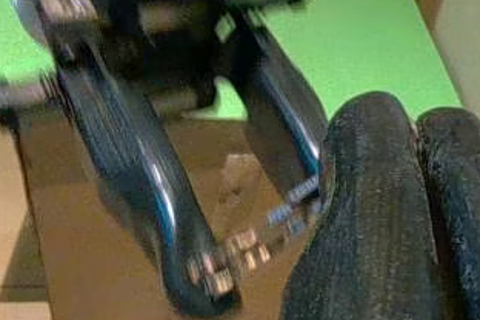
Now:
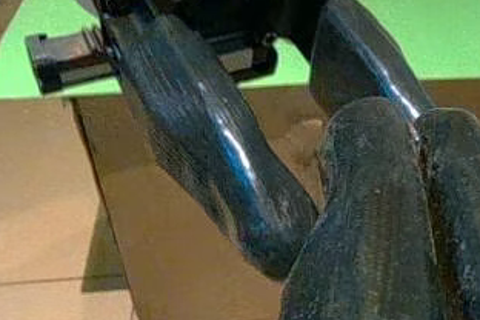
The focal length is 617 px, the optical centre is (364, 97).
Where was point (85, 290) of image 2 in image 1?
[1, 299]
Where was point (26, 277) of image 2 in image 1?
out of view
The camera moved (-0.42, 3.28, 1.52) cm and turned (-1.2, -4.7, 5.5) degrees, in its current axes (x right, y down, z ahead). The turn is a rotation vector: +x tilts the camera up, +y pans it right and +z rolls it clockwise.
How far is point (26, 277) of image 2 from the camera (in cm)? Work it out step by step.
In image 1: out of view, so can't triangulate
Depth by eye: about 95.3 cm
